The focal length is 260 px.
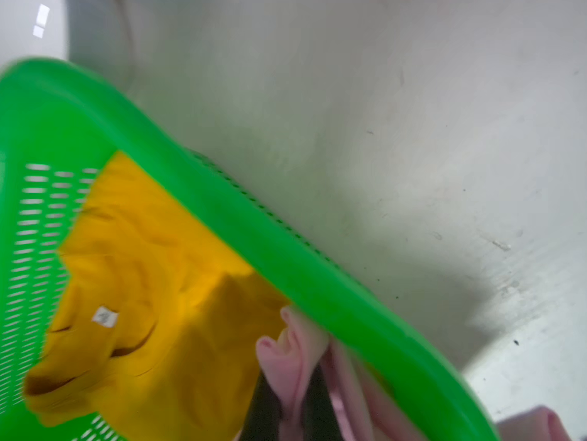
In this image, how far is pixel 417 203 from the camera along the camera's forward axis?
0.490ft

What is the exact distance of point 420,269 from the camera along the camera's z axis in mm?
157

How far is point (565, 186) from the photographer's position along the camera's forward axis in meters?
0.126

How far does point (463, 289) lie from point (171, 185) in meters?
0.160

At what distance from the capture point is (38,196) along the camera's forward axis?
5.96 inches

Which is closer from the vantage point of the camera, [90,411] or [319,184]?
[319,184]

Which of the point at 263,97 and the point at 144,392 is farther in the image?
the point at 144,392

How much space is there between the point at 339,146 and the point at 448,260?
0.088 metres

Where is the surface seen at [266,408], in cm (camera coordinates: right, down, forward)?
(-0.7, 4.7, 6.9)

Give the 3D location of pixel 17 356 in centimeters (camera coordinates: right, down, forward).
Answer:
(-20.9, 9.5, 19.2)

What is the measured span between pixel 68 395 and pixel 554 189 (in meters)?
0.350

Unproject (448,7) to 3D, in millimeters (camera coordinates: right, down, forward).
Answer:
(76, -97, 128)

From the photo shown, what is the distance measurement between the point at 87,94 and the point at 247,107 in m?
0.097

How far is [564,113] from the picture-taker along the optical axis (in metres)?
0.121

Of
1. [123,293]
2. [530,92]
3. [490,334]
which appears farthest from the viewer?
[123,293]

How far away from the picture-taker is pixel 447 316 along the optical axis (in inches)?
6.18

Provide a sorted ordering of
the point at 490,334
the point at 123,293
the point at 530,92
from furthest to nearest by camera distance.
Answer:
the point at 123,293 → the point at 490,334 → the point at 530,92

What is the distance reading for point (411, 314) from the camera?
0.164m

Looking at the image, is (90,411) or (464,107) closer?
(464,107)

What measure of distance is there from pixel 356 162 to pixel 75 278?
214 millimetres

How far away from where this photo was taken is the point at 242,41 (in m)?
0.166

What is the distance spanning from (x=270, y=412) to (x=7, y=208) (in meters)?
0.180

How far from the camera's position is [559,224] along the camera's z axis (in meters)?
0.130
